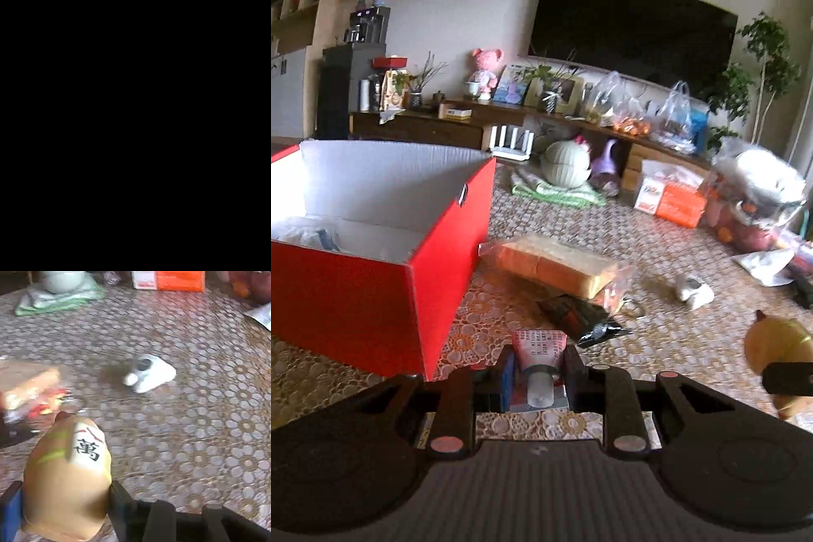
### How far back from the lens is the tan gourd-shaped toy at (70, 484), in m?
around 0.113 m

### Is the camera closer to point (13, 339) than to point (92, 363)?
no

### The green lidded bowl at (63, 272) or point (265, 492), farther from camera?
the green lidded bowl at (63, 272)

